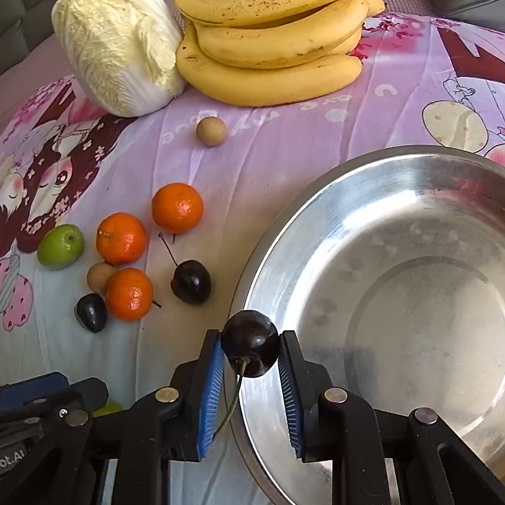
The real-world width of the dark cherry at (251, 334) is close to 0.022 m.
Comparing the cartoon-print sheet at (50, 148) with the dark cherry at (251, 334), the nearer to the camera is the dark cherry.
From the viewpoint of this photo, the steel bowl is 0.160 m away.
